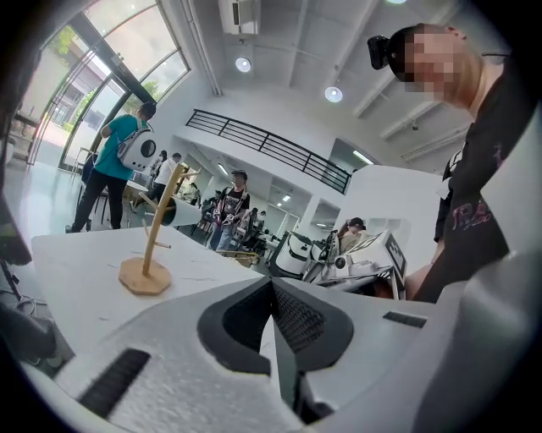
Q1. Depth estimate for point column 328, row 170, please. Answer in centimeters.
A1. 360.3

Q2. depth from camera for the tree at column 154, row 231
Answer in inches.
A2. 10.4

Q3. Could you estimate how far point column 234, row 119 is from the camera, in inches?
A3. 136.9

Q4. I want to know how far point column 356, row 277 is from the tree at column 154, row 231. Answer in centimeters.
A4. 42.8

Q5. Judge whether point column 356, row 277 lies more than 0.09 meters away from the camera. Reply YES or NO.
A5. YES

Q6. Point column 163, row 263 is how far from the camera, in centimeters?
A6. 36.3

